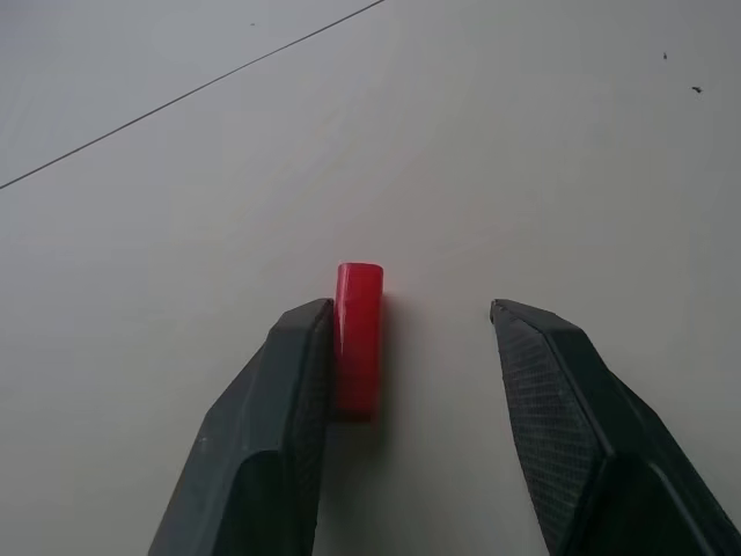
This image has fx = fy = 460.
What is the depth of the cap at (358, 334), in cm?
9.9
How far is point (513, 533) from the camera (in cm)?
8.1
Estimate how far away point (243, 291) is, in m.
0.107
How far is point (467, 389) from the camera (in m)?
0.096
